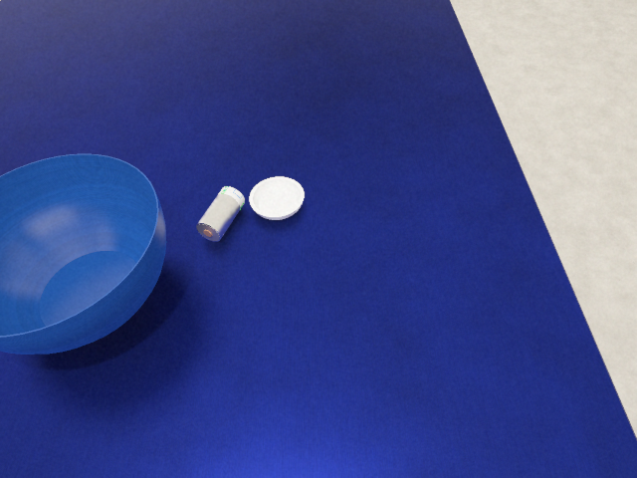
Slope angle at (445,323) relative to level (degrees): 0
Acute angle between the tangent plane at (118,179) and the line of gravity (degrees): 11
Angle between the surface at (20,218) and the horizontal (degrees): 67
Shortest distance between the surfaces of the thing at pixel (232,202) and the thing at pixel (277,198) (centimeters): 0.4
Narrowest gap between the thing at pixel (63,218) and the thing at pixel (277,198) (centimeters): 9.1
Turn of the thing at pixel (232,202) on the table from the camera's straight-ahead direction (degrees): 26
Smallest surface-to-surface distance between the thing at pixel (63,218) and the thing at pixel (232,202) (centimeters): 3.8
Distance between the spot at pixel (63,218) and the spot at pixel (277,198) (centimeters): 20.0
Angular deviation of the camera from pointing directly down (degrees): 38
